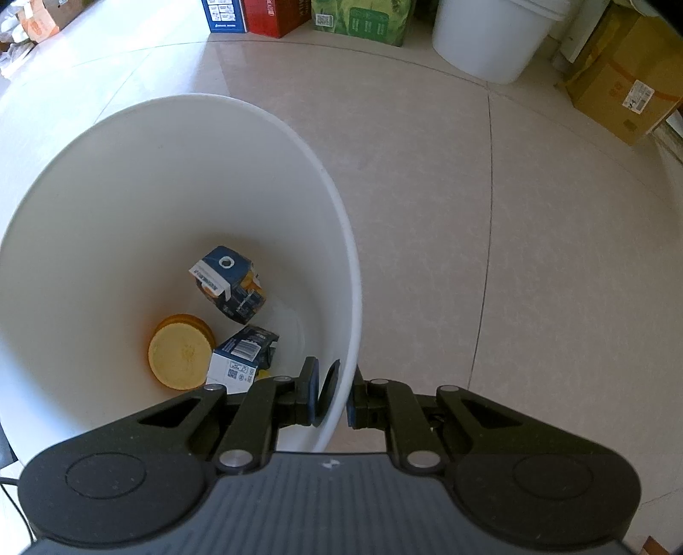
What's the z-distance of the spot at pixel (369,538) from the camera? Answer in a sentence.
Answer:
The distance from the camera to the spot at pixel (369,538) is 4.0 cm.
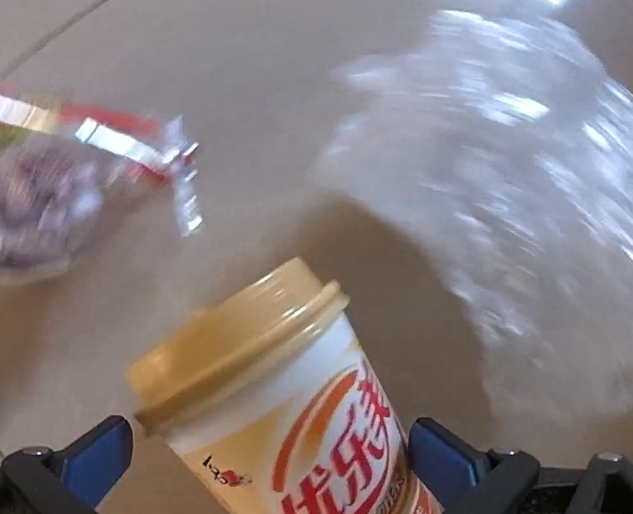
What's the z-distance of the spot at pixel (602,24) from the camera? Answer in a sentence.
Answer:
The distance from the camera to the spot at pixel (602,24) is 30.7 cm.
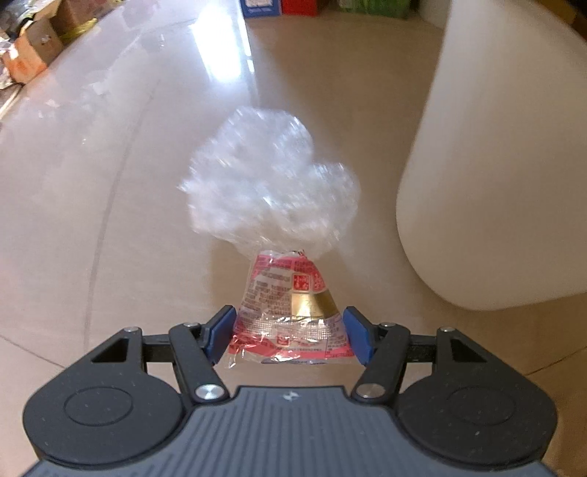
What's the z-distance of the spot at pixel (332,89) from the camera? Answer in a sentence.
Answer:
The distance from the camera to the spot at pixel (332,89) is 40.2 cm.
